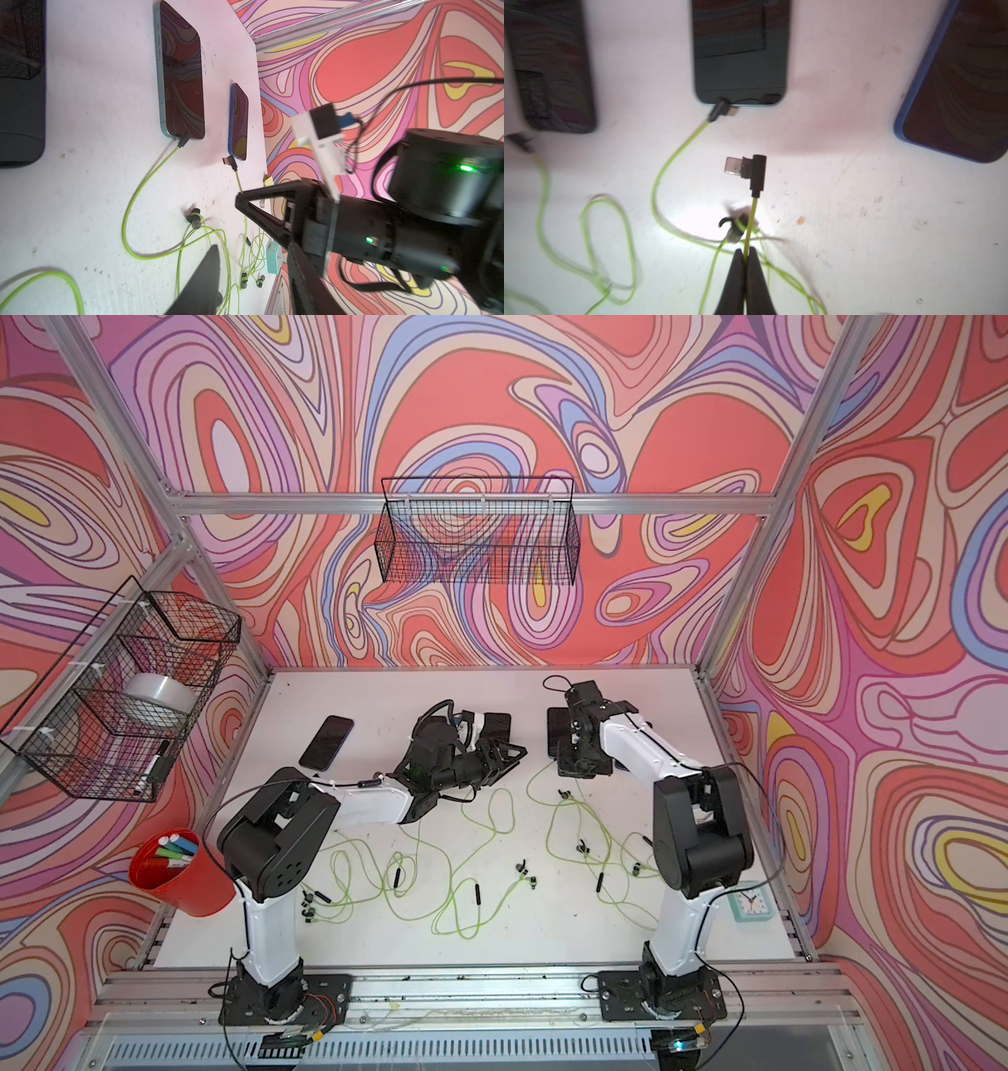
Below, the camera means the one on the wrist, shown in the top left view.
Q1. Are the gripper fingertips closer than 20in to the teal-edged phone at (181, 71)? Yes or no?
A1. yes

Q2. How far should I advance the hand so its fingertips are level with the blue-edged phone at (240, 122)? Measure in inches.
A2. 12.0in

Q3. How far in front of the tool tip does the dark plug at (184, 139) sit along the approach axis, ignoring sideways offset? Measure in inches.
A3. 5.2in

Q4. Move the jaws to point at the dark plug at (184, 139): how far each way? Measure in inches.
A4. 3.2in left and 0.3in up

